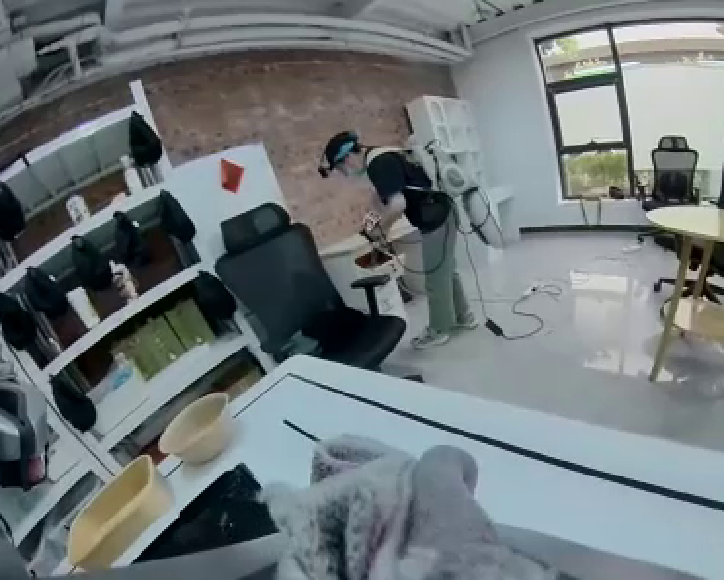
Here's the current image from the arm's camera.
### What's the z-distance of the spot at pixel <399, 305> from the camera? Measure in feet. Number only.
8.3

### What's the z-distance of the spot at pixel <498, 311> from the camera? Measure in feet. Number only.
6.9

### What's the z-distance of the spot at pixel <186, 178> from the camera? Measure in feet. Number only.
4.8

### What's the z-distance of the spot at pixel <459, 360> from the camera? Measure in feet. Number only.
5.6

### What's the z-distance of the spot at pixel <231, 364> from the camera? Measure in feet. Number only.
6.6

